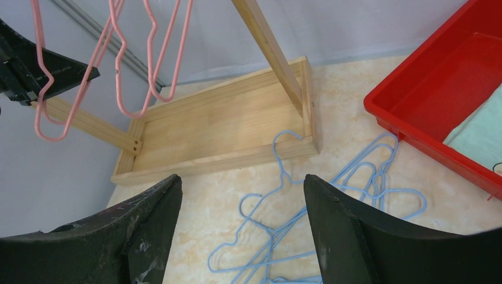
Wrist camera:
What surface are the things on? A light, speckled tabletop
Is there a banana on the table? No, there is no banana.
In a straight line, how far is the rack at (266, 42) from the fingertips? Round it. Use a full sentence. The Euclidean distance from the gripper fingertips to the rack at (266, 42) is 30 cm.
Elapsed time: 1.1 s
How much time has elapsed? 1.1 s
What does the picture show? Black gripper fingers over a table with loose blue cables, a wooden frame with pink cables hanging above it, and a red box.
